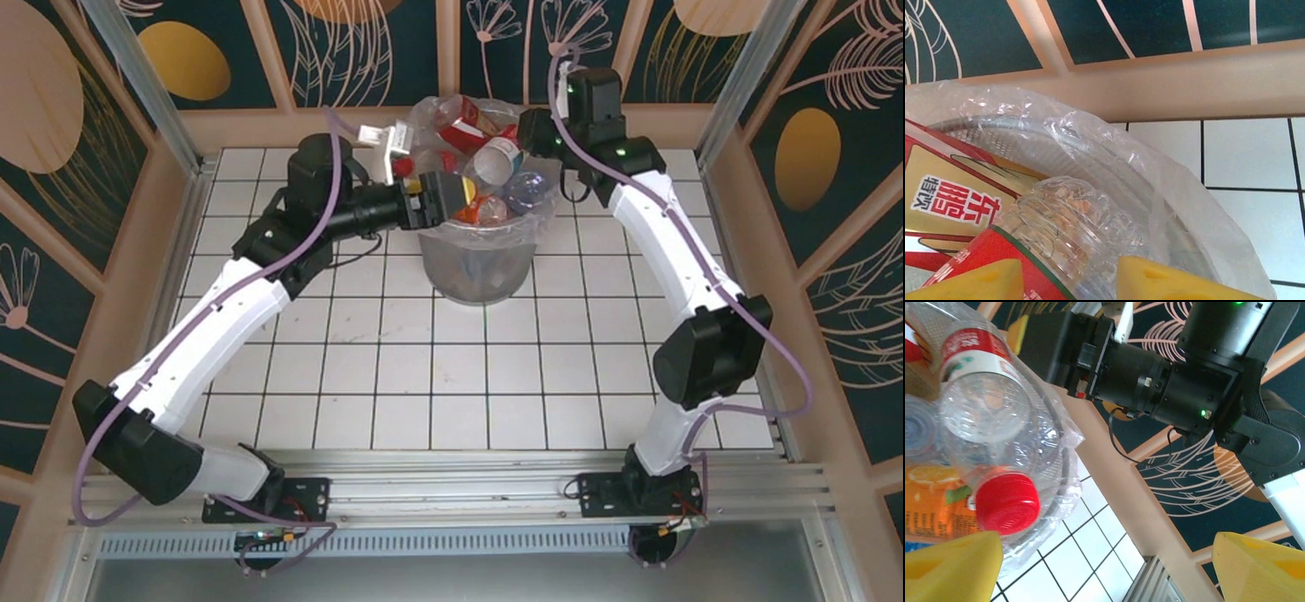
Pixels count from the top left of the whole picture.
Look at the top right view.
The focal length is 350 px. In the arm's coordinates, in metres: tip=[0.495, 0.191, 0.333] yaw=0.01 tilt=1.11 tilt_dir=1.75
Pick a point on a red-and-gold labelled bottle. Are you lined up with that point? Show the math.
Red-and-gold labelled bottle: pixel (914, 188)
Where the gripper would land if lowered vertically: (1083, 287)
Error right in the picture ≈ -0.073 m
Error up in the picture ≈ 0.046 m
Picture right, in the arm's axes = (cos(yaw), sin(yaw)) = (cos(0.01), sin(0.01)) = (1.000, 0.010)
Picture up, in the arm's axes = (-sin(yaw), cos(yaw)) = (-0.010, 1.000)
Move = error right × picture right + error up × picture up = -0.073 × (1.000, 0.010) + 0.046 × (-0.010, 1.000) = (-0.073, 0.045) m
Target = tip + move = (0.495, 0.191) + (-0.073, 0.045) = (0.422, 0.236) m
Distance to move = √((-0.073)² + 0.045²) = 0.086 m
Lined up (within 0.02 m)? 0.086 ≥ 0.02, so no
